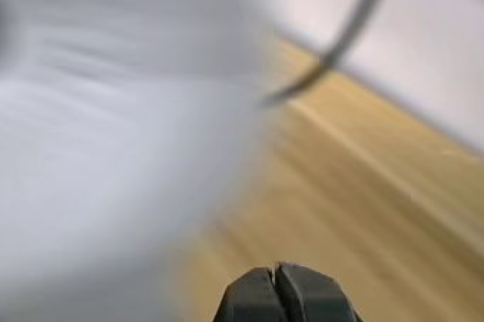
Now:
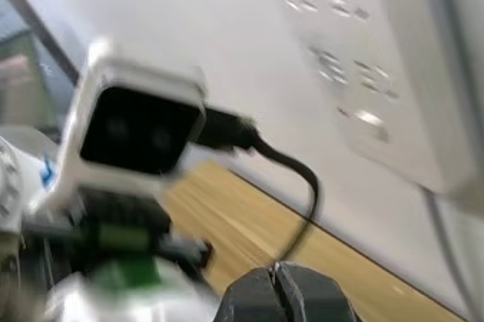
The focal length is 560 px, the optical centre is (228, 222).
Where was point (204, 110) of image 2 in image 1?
out of view
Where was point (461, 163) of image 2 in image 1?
out of view
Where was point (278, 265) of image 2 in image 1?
on the gripper
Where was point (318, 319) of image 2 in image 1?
on the gripper
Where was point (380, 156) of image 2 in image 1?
out of view
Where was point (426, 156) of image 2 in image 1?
out of view
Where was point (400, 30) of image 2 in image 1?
out of view
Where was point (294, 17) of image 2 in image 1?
out of view
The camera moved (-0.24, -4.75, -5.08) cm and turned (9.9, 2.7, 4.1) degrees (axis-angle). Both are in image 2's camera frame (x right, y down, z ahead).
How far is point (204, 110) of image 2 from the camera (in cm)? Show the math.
Match in image 1: out of view, so can't triangulate
Depth by eye ≈ 21.9 cm
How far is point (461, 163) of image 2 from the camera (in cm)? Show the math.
Match in image 1: out of view, so can't triangulate
Depth by eye ≈ 25.5 cm
